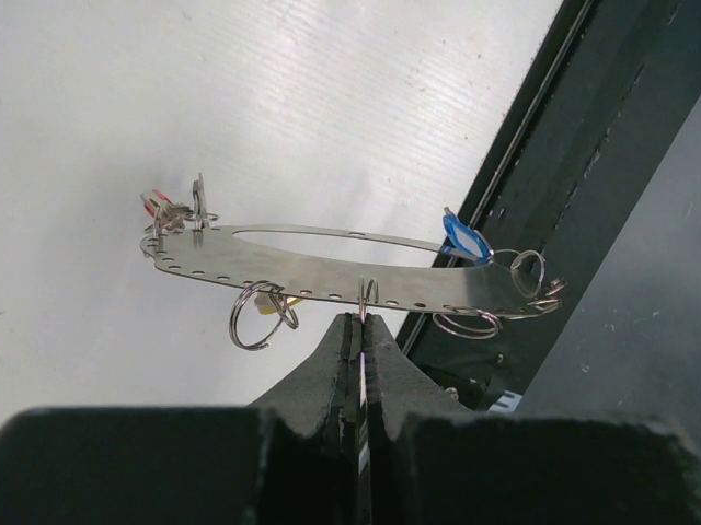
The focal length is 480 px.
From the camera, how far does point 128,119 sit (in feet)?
1.000

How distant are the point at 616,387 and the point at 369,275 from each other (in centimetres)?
41.6

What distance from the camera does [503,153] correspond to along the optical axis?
14.54 inches

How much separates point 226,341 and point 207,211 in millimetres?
101

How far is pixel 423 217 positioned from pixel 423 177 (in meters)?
0.031

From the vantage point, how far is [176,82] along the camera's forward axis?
30.5cm

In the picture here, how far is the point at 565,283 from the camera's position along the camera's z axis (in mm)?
418

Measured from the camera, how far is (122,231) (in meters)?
0.324

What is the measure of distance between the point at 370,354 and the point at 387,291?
6.0 cm

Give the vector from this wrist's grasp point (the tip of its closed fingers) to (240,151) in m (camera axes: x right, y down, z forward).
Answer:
(-0.079, -0.095, 0.176)

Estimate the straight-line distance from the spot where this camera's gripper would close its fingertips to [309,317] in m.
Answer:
0.227

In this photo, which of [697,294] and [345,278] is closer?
[345,278]

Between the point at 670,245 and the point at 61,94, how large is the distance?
507mm

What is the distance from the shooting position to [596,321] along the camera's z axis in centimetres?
44.1

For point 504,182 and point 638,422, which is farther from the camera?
point 504,182

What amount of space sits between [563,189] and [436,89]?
141 millimetres

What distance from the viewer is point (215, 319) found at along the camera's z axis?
35.6 cm

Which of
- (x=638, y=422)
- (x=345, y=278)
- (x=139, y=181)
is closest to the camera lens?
(x=638, y=422)

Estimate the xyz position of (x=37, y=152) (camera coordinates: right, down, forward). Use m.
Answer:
(-0.194, -0.068, 0.300)

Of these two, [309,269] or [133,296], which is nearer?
[309,269]

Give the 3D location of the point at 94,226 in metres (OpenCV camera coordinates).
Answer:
(-0.169, -0.024, 0.319)

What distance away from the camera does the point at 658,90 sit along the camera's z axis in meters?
0.382

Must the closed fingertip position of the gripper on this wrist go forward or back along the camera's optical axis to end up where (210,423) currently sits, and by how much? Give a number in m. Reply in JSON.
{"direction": "back", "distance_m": 0.116}

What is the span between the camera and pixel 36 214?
0.310 meters

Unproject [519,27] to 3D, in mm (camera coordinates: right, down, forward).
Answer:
(124, -172, 342)

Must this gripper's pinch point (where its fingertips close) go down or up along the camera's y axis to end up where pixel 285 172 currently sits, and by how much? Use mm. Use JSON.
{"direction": "up", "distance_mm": 83}

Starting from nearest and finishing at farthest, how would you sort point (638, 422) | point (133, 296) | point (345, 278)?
point (638, 422) < point (345, 278) < point (133, 296)
